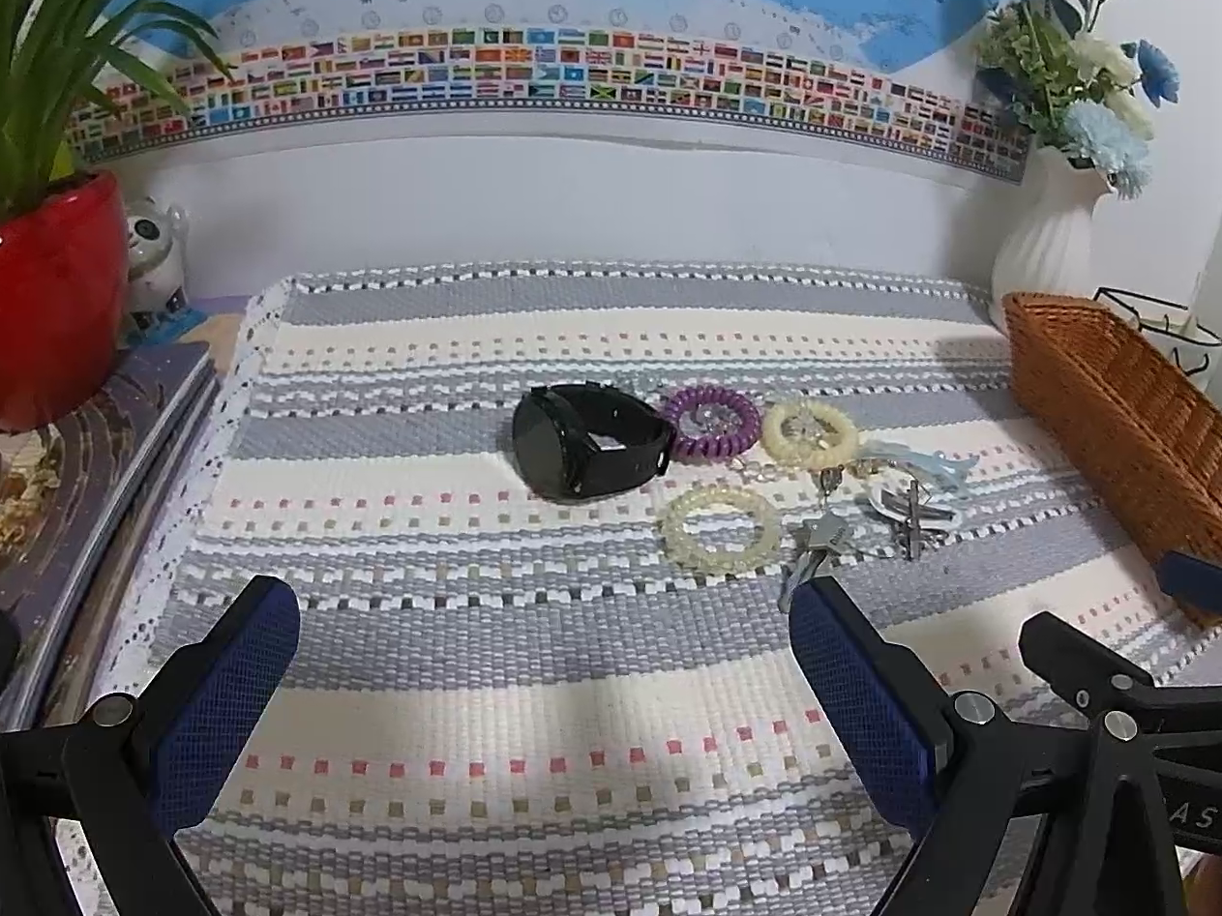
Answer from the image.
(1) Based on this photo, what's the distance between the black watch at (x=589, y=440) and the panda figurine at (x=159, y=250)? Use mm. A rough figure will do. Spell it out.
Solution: Three hundred forty-five millimetres
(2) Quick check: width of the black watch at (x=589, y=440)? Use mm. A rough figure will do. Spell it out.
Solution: Seventy-three millimetres
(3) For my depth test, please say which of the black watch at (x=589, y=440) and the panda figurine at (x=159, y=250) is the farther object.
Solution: The panda figurine
